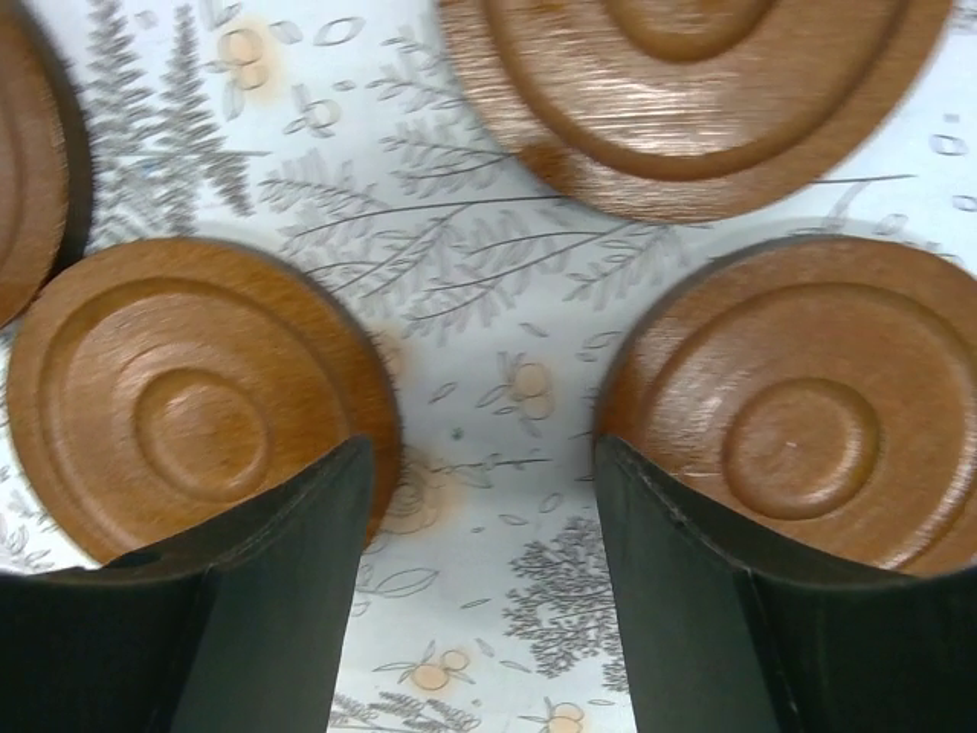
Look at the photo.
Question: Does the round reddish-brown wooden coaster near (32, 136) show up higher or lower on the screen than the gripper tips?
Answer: The round reddish-brown wooden coaster near (32, 136) is higher in the frame.

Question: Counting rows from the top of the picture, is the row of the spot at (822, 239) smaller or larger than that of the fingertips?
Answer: The row number is smaller for the spot at (822, 239).

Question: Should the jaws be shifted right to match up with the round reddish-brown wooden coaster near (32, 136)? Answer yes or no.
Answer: No

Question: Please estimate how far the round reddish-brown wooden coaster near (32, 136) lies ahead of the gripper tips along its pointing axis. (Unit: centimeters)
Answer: I'd say 5.3cm.

